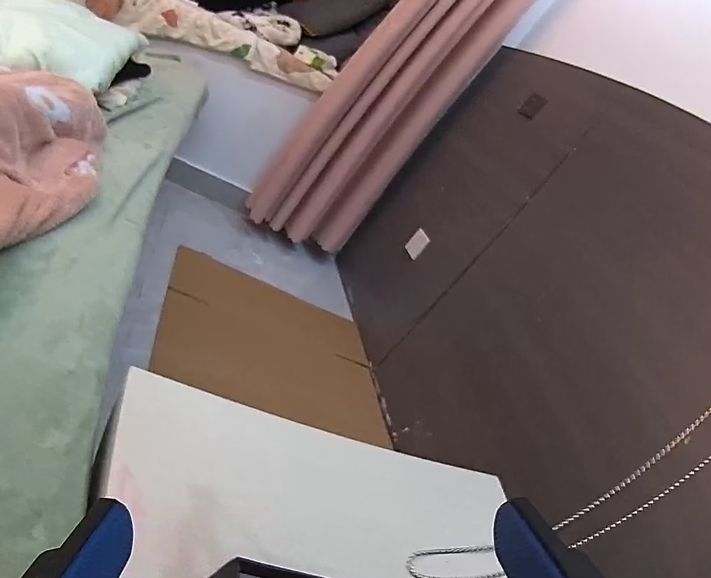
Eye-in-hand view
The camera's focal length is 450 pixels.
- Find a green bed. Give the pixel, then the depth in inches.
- column 14, row 331, 10.0 inches
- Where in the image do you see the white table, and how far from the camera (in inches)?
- column 293, row 485, 12.3 inches
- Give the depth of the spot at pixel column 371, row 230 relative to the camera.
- 70.8 inches
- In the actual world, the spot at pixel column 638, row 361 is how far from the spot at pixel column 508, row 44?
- 54.3 inches
